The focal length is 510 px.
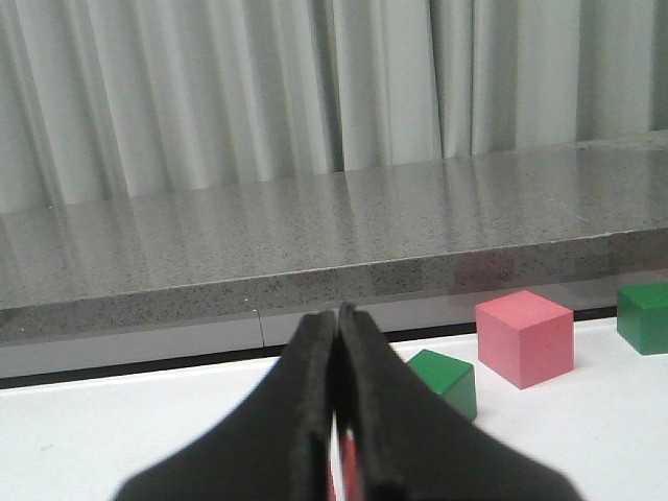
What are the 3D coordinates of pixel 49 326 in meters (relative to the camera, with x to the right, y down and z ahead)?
(-0.310, 0.107, 0.562)

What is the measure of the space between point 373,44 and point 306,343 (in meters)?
1.116

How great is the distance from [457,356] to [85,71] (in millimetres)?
1041

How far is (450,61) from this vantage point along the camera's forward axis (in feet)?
3.645

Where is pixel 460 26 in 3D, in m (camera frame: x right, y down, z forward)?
(0.264, -0.420, 1.078)

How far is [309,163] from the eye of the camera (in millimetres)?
1198

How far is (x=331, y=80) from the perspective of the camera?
1147 millimetres

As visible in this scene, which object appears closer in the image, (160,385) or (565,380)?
(565,380)

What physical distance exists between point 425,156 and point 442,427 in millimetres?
1125

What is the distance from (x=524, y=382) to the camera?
1.501 ft

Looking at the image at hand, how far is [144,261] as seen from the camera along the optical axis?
2.163 ft

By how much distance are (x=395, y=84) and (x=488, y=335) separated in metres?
0.764

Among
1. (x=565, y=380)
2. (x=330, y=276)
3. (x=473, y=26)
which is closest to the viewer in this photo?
(x=565, y=380)

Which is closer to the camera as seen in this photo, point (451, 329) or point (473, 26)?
point (451, 329)

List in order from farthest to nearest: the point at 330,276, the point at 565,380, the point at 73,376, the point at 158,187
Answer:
the point at 158,187 → the point at 73,376 → the point at 330,276 → the point at 565,380

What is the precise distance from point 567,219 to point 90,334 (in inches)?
21.78

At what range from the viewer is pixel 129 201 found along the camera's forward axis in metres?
1.138

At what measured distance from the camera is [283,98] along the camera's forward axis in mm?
1174

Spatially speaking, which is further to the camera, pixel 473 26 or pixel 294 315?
pixel 473 26

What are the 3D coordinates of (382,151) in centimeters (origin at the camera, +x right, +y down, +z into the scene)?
(11.2, -17.7, 119.9)

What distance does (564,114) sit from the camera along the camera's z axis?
114.4 cm

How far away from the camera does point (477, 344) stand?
50.7 centimetres

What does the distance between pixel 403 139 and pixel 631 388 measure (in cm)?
80.2
